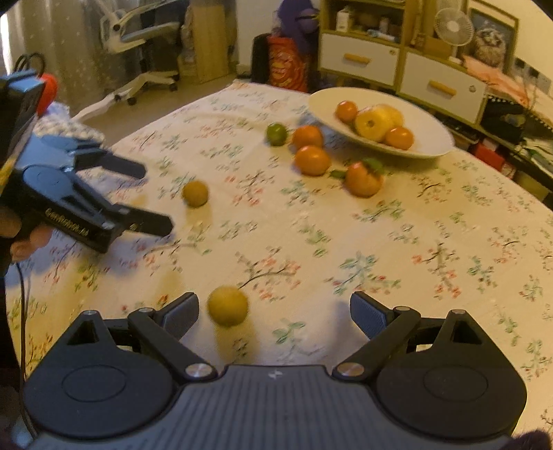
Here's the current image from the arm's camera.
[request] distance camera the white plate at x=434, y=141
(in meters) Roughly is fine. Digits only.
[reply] 0.29
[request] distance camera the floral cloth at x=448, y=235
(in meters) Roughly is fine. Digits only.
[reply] 0.21
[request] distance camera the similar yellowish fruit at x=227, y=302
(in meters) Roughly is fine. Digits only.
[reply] 0.16
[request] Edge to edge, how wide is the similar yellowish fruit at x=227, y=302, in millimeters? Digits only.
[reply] 27
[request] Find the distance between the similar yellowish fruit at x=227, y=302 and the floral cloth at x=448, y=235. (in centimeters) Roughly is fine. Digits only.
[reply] 21
